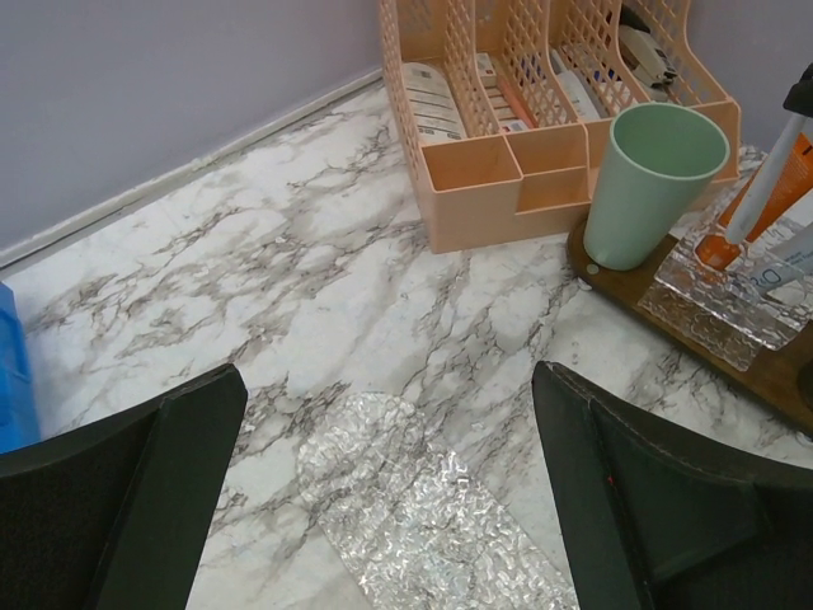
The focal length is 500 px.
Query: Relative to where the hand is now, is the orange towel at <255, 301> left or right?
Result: The camera can't see the orange towel from here.
Query: Lateral offset, tool tip to the dark brown wooden tray at <775, 375>?
Result: It's 0.309 metres to the right.
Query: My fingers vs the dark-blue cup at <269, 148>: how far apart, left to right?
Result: I can't answer that: there isn't a dark-blue cup in the photo.
